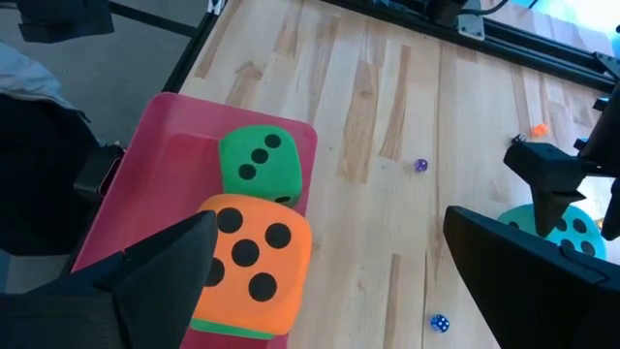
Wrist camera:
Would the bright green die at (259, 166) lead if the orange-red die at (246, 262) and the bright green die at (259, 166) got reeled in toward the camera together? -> No.
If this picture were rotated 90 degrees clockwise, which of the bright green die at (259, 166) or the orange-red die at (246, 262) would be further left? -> The orange-red die.
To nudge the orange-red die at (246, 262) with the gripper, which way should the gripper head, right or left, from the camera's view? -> Left.
